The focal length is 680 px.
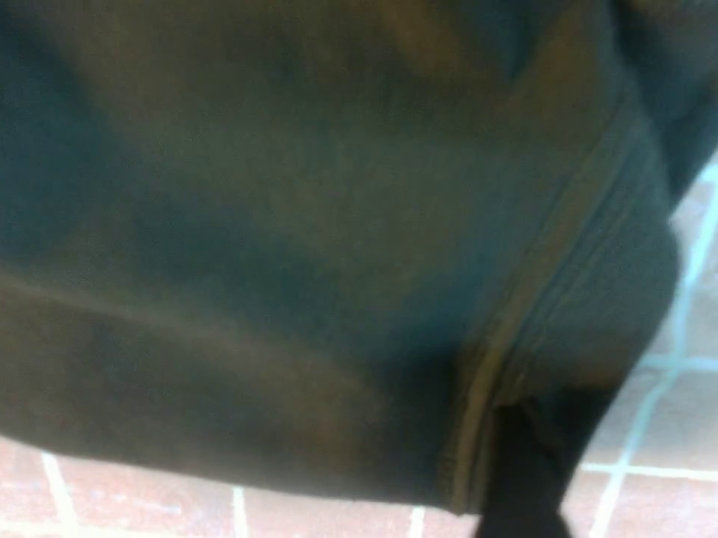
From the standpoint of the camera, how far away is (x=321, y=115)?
0.382ft

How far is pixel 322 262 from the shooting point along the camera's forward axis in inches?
5.19

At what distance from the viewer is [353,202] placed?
0.409 feet

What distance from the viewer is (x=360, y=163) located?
0.120 metres

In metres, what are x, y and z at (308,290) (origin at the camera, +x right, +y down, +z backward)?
(-0.010, 0.004, -0.136)

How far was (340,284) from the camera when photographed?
5.27 inches

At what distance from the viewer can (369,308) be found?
136 millimetres

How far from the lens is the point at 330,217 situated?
0.127 m

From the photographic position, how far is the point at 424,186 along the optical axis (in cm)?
12.1

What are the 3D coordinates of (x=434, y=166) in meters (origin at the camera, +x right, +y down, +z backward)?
(0.013, -0.018, -0.119)

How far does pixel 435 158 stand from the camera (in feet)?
0.388
